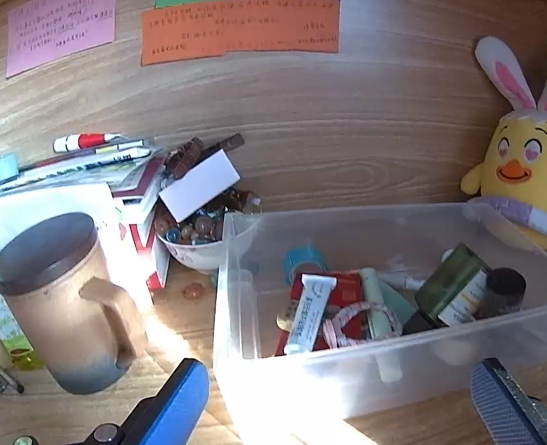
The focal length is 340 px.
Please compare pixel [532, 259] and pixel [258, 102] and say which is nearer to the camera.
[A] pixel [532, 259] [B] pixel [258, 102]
A
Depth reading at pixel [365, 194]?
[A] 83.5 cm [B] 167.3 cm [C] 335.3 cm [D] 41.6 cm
D
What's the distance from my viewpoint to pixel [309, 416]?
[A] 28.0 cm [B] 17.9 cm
B
